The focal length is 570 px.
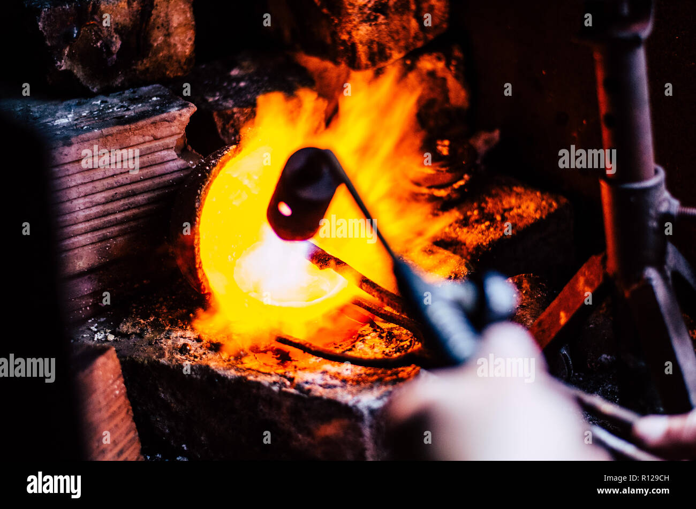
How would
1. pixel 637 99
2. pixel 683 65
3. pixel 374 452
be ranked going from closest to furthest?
pixel 637 99
pixel 374 452
pixel 683 65

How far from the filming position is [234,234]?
264cm

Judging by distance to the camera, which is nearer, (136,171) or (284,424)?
(284,424)

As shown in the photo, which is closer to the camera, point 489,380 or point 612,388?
point 489,380

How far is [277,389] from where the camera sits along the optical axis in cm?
201

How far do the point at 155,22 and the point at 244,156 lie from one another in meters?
0.83

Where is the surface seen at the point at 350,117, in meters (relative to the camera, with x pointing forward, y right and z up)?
(3.09, 0.02, 0.74)

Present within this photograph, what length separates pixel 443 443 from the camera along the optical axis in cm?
211

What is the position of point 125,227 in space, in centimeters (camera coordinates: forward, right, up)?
(253, -99, 12)

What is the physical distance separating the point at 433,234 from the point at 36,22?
6.81 ft

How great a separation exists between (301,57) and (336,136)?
1.55 ft

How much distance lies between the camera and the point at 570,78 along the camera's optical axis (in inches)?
110

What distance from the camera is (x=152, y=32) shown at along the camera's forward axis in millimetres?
2777

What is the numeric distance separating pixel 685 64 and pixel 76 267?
8.81 feet

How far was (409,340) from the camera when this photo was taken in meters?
2.21

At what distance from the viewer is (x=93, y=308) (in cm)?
252

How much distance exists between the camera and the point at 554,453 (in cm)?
215

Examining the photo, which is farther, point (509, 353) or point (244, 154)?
point (244, 154)

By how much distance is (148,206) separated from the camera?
256 cm

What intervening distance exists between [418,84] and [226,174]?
1.24 m

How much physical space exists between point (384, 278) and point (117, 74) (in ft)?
5.33

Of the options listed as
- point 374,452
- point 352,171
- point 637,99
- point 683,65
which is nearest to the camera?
point 637,99

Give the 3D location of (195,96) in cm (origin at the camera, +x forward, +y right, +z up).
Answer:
(288, -77, 80)
